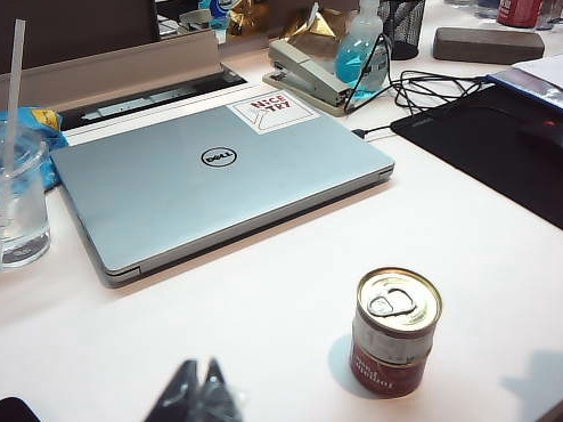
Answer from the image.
[request] Say how far the tool tip is from the grey laptop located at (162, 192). (in centimeters) Use a full sentence.
[reply] The grey laptop is located 43.6 centimeters from the end effector's fingertips.
[request] Tell me the along-axis distance from the gripper's tips to the tomato can located at (399, 303). (in centimeters) Use a full sentence.
[reply] The remaining forward travel before the fingers are even with the tomato can located at (399, 303) is 19.0 centimeters.
[request] Which way, and how far, should the hand shift sideways to be centered on the tomato can located at (399, 303)? (in centimeters) Use a full sentence.
[reply] I need to move sideways to line up with the tomato can located at (399, 303), and the move is 10.4 centimeters right.
